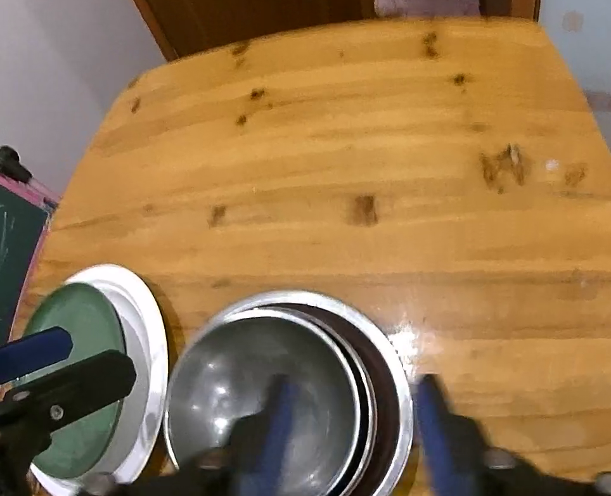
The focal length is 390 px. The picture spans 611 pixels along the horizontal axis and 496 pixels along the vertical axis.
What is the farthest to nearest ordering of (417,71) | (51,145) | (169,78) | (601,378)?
(51,145), (169,78), (417,71), (601,378)

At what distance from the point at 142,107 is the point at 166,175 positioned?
19.6 cm

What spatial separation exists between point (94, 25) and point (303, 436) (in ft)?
4.848

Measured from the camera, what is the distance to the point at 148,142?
465 mm

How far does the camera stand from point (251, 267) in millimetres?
318

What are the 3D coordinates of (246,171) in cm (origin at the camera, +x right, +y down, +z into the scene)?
(-5.9, -7.6, 37.8)

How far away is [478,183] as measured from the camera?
299 mm

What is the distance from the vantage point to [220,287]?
0.316 meters

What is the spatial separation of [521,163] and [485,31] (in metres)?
0.252

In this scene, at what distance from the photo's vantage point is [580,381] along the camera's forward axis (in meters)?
0.199

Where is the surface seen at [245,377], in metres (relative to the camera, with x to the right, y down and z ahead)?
(-0.034, 0.070, 0.203)

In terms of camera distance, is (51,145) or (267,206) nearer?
(267,206)

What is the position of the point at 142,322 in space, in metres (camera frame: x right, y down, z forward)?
(-0.139, 0.060, 0.304)

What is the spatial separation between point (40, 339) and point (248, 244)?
0.632 ft

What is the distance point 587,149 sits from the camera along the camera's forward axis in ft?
0.937

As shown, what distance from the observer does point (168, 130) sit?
0.465m

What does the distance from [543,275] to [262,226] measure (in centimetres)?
23.2

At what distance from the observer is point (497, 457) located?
75 mm

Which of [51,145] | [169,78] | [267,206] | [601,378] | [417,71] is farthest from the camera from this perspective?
[51,145]

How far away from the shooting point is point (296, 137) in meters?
0.384

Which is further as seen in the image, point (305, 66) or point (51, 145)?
point (51, 145)

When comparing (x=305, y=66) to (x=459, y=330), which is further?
(x=305, y=66)

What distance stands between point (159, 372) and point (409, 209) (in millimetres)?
234
